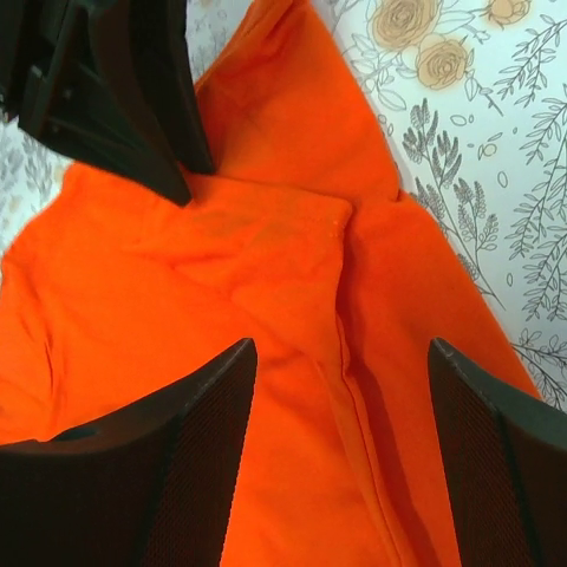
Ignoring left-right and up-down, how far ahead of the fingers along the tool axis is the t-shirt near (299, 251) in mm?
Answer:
roughly 83 mm
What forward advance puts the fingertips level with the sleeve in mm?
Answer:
roughly 85 mm
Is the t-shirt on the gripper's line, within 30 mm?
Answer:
no
